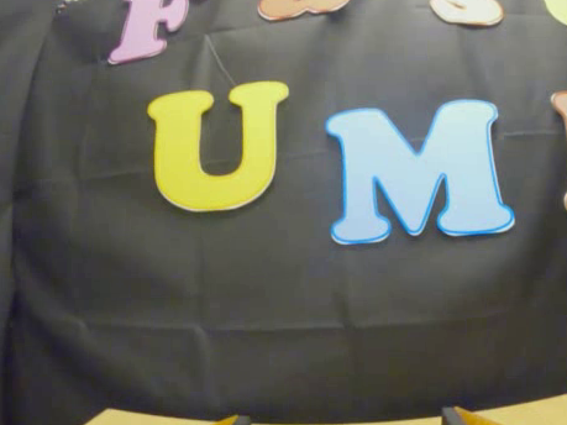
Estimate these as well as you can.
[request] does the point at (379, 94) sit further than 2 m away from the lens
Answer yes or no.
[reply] No
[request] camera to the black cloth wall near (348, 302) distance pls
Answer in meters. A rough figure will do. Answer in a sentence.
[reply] The black cloth wall near (348, 302) sits 0.82 m from the camera.
